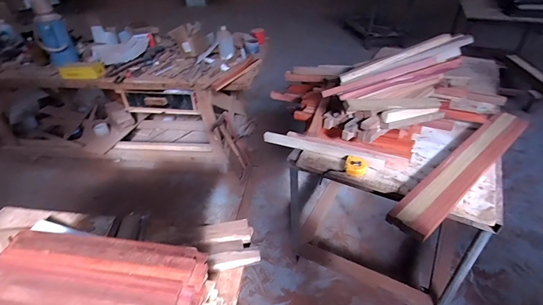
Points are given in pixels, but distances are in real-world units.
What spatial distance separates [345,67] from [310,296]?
3.323 feet

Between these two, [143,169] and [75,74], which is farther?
[143,169]

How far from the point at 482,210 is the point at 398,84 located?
42.3cm

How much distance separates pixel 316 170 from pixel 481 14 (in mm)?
2135

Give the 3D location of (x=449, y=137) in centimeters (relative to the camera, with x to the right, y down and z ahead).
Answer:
(63.0, -5.3, 106.3)

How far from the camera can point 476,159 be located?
0.922m

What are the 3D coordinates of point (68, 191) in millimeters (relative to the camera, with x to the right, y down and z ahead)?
(-1380, 267, 2050)

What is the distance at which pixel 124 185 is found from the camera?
1.934m

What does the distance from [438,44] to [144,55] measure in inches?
62.60

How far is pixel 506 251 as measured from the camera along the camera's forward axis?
1.461 meters

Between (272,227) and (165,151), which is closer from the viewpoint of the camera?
(272,227)

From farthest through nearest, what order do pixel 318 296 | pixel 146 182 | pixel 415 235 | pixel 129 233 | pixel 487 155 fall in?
pixel 146 182, pixel 318 296, pixel 487 155, pixel 129 233, pixel 415 235

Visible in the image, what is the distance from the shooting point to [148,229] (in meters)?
0.820

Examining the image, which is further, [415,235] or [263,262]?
[263,262]

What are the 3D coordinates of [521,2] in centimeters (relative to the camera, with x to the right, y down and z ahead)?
(177.1, -106.2, 213.6)

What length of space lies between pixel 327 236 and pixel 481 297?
28.19 inches

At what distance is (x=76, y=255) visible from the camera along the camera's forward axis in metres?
0.490

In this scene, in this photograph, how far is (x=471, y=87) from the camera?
3.964 feet

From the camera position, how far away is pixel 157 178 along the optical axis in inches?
78.70

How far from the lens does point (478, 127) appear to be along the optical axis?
3.606 ft

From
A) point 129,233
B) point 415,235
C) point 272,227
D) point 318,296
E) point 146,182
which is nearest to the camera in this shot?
point 415,235

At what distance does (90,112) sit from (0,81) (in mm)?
629

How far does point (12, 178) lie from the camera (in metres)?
2.126
